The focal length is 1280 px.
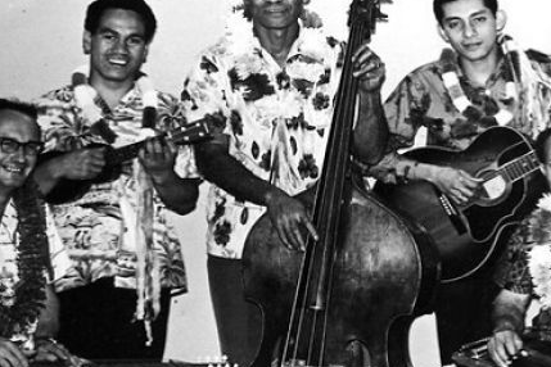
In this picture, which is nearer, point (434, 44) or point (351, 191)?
point (351, 191)

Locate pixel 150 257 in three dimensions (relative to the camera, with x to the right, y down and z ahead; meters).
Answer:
(-0.41, 0.24, 4.25)

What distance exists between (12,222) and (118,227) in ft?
1.25

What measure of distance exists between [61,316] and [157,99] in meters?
0.79

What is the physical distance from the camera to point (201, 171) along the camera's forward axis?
4.28 metres

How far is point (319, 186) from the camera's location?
378 centimetres

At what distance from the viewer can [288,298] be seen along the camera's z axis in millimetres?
3742

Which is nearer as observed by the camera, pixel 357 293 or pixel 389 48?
pixel 357 293

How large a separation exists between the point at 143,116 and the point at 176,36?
52cm

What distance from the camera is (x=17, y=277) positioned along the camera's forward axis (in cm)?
392

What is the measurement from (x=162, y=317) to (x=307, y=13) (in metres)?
1.13

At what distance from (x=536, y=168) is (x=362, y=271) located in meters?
0.76

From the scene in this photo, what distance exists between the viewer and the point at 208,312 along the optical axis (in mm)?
4761

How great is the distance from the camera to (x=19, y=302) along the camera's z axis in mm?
3887

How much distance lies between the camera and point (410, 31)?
4.64 metres

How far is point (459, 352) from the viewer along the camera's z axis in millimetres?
3618

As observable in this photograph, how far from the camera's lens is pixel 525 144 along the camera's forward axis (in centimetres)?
409

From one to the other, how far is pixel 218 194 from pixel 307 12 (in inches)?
27.1

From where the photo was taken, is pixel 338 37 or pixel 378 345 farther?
pixel 338 37

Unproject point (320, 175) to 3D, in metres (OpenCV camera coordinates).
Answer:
(0.13, -0.02, 3.79)

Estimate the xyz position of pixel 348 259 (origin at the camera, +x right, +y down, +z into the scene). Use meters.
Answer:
(0.21, 0.22, 3.70)
